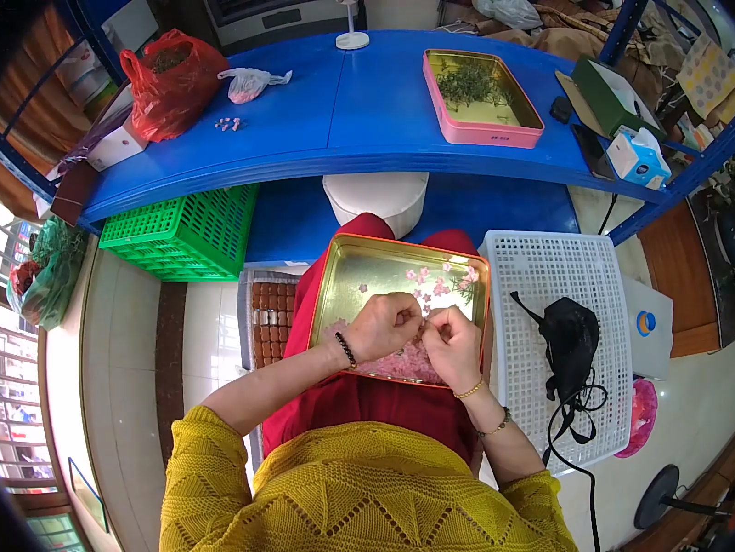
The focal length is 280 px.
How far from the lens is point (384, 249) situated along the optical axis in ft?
1.509

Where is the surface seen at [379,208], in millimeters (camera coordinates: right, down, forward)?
(32, -188, 773)

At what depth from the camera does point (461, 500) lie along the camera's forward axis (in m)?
0.174

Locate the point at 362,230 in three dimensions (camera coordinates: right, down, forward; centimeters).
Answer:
(-0.9, -8.1, 49.5)

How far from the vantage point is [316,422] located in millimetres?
326

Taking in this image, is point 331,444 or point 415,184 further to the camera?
point 415,184

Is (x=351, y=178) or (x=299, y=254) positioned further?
(x=299, y=254)

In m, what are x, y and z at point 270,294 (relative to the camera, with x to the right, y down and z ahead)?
(-0.195, 0.038, 0.544)

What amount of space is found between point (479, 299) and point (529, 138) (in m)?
0.333

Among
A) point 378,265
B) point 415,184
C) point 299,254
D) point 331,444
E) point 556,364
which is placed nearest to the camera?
point 331,444

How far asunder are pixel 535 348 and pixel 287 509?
0.624m

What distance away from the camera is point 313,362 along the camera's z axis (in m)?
0.298

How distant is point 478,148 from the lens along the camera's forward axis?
1.644 ft

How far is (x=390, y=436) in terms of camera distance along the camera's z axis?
274 mm

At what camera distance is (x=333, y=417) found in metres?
0.326

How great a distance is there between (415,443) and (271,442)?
255 millimetres

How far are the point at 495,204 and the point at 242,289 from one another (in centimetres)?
91.7

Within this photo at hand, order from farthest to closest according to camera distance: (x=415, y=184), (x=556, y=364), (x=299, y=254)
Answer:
(x=299, y=254)
(x=415, y=184)
(x=556, y=364)

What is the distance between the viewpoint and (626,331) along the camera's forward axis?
544 millimetres

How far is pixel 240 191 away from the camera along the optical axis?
980 millimetres

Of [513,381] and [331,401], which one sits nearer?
[331,401]

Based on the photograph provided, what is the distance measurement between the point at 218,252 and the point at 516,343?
0.910m

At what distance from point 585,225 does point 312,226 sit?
1258 millimetres
